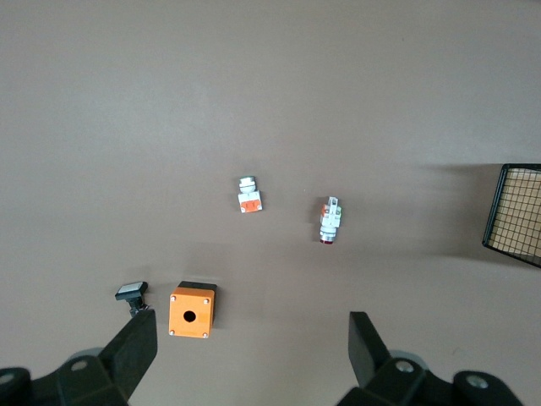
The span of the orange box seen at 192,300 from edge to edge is 0.077 m.
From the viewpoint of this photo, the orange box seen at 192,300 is 0.572 m away.
